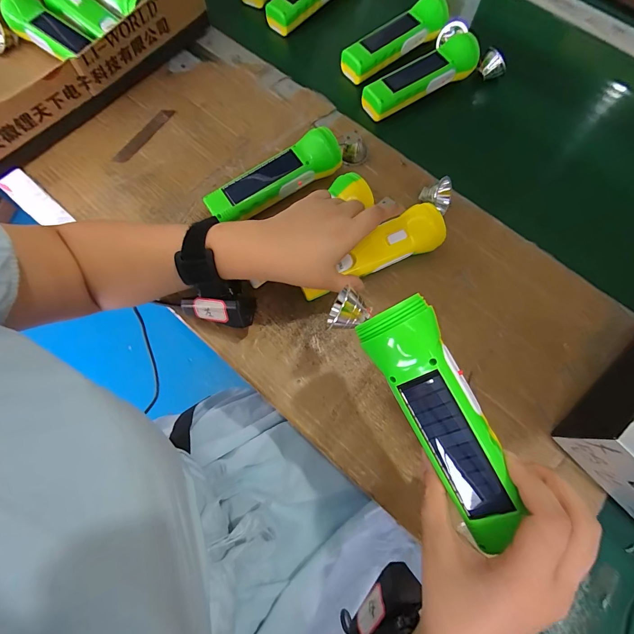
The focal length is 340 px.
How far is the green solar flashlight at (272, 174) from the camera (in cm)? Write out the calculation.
Endpoints: (211, 216), (336, 137)
Actual size ~ 17.1 cm
Size in the image = sqrt((336 - 211)**2 + (216 - 137)**2) = 148 px
Depth = focal length * actual size / size in the image = 340 * 17.1 / 148 = 39.3 cm
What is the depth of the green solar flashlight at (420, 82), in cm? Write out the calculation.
Endpoints: (364, 111), (479, 46)
Actual size ~ 17.7 cm
Size in the image = sqrt((479 - 364)**2 + (111 - 46)**2) = 132 px
Depth = focal length * actual size / size in the image = 340 * 17.7 / 132 = 45.6 cm
